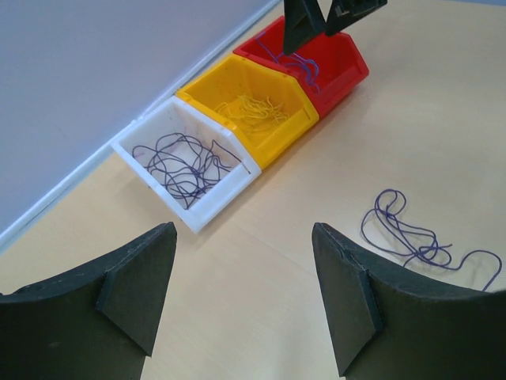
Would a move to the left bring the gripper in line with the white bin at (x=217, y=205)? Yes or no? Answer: Yes
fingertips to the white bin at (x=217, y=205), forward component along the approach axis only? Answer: I'd say 15.6cm.
